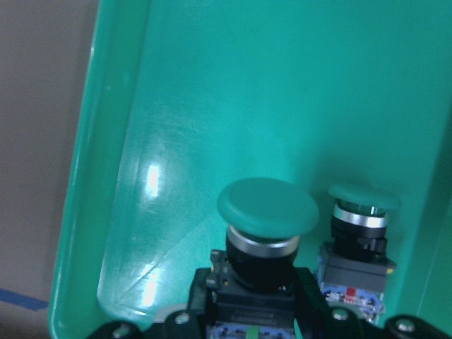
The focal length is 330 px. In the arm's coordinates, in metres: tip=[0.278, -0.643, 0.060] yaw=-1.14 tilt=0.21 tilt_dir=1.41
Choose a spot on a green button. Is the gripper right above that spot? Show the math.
Green button: pixel (265, 207)
Going straight down, the gripper lands at: (251, 287)
Error right in the image ≈ 0.009 m
Error up in the image ≈ 0.042 m
Image right, in the arm's axes = (cos(yaw), sin(yaw)) = (cos(-1.14), sin(-1.14)) = (0.418, -0.909)
Image up, in the arm's axes = (-sin(yaw), cos(yaw)) = (0.909, 0.418)
Move = error right · image right + error up · image up = 0.009 · (0.418, -0.909) + 0.042 · (0.909, 0.418) = (0.042, 0.009) m
Goal = tip + move = (0.278, -0.643) + (0.042, 0.009) = (0.320, -0.634) m
Distance to move = √(0.042² + 0.009²) = 0.043 m
Lined up (within 0.02 m)? 0.043 ≥ 0.02, so no
